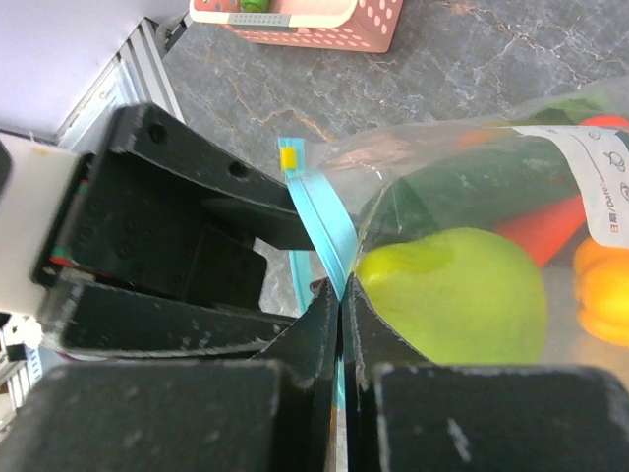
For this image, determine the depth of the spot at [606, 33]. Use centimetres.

I'd say 29.9 centimetres.

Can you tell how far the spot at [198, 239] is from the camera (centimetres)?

I'd estimate 18.4 centimetres.

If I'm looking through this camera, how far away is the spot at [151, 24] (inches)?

Approximately 25.4 inches.

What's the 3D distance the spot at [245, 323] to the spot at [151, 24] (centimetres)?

About 63.4 centimetres, straight-line.

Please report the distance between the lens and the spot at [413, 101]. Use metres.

The spot at [413, 101] sits about 0.386 metres away.

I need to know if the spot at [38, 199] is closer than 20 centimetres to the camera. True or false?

true

